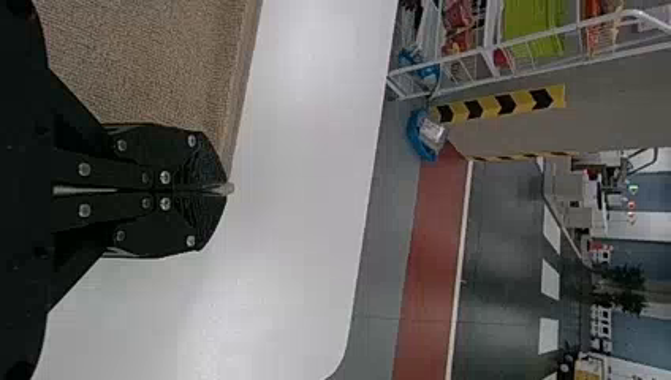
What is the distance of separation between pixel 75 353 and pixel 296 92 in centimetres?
24.2

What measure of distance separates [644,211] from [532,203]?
7638mm

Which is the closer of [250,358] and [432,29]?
[250,358]

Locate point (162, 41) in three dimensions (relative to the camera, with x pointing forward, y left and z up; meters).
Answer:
(0.216, 0.113, 0.093)

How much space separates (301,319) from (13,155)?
0.871 ft

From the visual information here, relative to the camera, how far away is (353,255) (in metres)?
0.374

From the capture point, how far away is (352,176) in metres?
0.375

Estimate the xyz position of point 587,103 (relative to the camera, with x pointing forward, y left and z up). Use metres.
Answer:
(1.884, -1.368, 0.470)

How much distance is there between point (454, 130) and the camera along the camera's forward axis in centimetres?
249.5

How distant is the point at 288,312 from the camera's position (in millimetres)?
302

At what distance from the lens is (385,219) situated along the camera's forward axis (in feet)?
6.274

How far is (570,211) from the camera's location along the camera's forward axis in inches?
271.29

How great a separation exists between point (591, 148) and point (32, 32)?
2826 mm

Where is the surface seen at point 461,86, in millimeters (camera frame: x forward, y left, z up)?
(1782, -627, 532)

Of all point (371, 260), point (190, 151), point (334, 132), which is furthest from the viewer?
point (371, 260)

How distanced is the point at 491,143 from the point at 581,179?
4364 mm

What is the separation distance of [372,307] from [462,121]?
1396 mm

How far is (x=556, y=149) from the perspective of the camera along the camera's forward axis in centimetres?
240.1

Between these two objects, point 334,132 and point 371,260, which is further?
point 371,260

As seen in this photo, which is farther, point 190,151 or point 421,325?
point 421,325

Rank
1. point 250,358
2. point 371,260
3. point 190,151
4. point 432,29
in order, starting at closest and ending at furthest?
point 190,151 < point 250,358 < point 371,260 < point 432,29

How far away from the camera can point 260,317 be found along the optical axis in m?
0.278

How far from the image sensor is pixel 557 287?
6.877m
